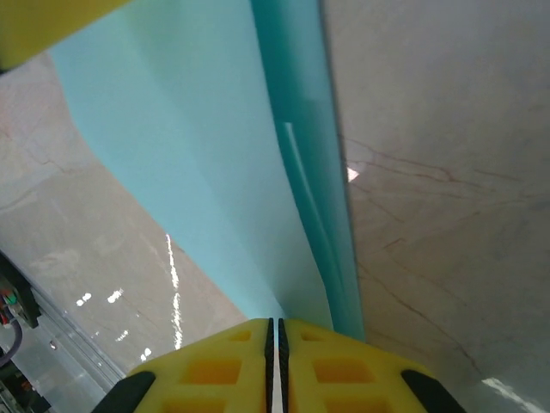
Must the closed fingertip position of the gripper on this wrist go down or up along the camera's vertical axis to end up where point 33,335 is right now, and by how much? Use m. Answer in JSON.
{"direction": "down", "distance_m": 0.125}

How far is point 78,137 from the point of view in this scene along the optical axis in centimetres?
12.4

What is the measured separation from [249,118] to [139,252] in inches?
3.46

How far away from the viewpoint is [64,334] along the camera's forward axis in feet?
0.994

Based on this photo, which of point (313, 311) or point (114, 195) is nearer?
point (313, 311)

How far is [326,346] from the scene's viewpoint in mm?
72

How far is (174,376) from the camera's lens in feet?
0.203

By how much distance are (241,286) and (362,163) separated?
0.057 m

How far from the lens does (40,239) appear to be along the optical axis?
0.705 feet

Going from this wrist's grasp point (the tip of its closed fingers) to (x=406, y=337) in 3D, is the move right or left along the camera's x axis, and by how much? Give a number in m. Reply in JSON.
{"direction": "right", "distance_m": 0.029}

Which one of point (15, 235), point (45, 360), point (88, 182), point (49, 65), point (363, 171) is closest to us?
point (363, 171)

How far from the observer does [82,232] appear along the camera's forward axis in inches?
6.52

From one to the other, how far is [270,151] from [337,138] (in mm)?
16

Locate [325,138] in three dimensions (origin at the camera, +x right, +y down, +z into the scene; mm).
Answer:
(10, -13, 64)

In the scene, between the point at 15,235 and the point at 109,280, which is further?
the point at 15,235

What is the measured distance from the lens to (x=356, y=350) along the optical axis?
0.070 m

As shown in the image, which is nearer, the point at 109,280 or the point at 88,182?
the point at 88,182

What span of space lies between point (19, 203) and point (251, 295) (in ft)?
0.612

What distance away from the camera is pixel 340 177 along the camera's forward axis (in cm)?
6.6

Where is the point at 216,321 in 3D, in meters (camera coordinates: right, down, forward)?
(-0.020, 0.041, 0.123)

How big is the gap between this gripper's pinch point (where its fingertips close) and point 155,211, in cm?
5.7

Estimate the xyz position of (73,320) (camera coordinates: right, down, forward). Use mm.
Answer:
(-153, 87, 259)

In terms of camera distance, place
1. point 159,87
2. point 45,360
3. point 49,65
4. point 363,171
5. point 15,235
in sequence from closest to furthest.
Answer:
point 363,171, point 159,87, point 49,65, point 15,235, point 45,360

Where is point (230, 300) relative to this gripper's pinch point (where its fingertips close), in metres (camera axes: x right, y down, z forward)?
(-0.015, -0.005, 0.018)

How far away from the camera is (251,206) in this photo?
83mm

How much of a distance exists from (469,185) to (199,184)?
65mm

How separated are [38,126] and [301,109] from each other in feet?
0.428
